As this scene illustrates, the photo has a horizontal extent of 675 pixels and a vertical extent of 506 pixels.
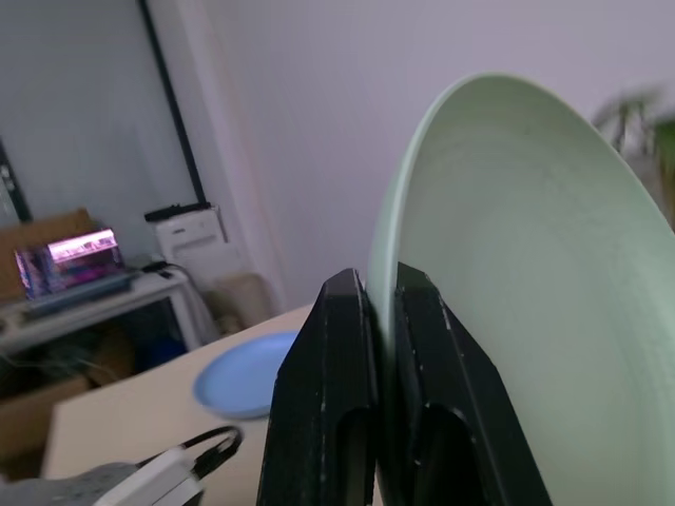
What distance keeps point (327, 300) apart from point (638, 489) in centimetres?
14.6

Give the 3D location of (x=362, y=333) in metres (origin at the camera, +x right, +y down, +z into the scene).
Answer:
(0.005, 0.013, 0.068)

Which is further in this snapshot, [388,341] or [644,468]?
[644,468]

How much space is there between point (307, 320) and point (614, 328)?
0.546 ft

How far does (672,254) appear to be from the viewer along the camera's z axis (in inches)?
7.02

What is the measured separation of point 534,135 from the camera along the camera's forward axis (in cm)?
15.8

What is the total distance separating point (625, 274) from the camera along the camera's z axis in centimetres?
18.3

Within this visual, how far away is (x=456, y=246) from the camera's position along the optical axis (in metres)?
0.135

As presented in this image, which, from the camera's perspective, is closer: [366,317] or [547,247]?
[366,317]

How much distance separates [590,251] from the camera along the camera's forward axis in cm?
17.9

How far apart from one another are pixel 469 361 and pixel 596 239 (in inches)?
5.96

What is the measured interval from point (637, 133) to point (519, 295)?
1.512 feet

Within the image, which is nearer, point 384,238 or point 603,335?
point 384,238

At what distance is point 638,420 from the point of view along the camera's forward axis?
16.1 centimetres

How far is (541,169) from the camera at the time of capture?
0.542 ft

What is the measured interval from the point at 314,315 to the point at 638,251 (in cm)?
17.8

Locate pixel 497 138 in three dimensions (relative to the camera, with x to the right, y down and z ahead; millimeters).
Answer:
(59, -41, 149)

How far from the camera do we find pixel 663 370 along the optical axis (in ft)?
0.557

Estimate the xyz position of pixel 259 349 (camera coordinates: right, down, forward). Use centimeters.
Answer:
(-11.5, 15.5, 66.6)

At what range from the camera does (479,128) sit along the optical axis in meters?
0.141

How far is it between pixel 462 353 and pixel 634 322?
162 millimetres
